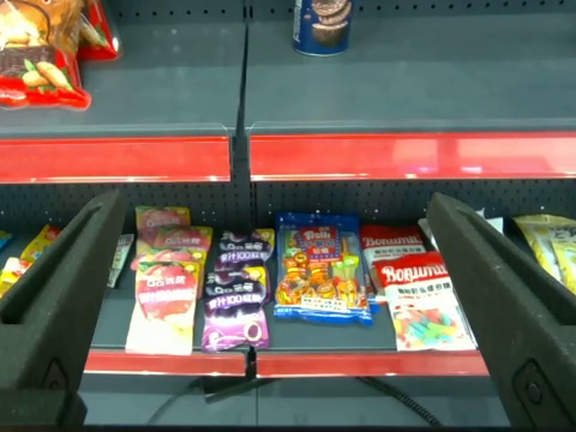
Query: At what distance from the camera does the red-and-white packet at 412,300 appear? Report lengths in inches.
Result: Roughly 26.4 inches.
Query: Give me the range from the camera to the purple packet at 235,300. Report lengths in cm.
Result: That's 66.5 centimeters.
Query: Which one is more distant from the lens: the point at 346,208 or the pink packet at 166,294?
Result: The point at 346,208 lies farther out.
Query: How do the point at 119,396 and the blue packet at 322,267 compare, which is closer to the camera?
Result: That's the blue packet at 322,267.
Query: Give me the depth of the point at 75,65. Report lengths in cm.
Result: Roughly 39.2 centimeters from the viewpoint.
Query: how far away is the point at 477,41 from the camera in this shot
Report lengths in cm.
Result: Around 50.5 centimeters.
